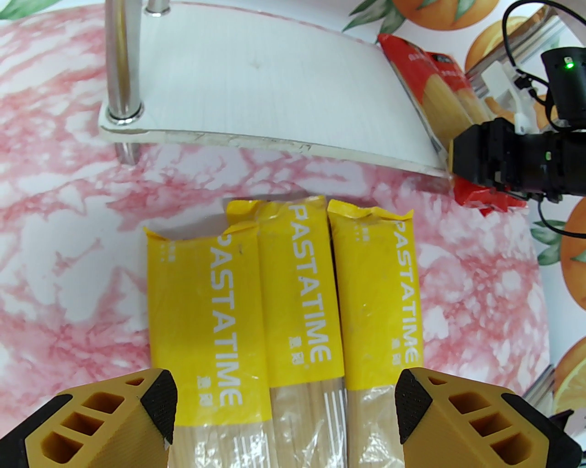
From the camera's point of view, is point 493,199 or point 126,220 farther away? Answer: point 493,199
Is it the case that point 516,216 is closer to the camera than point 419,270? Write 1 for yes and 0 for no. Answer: 0
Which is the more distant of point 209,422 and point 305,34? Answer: point 305,34
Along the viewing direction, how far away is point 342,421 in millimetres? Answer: 206
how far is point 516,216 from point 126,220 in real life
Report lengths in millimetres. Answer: 662
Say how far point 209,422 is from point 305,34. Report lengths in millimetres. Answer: 395
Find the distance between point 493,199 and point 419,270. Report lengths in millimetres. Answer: 123
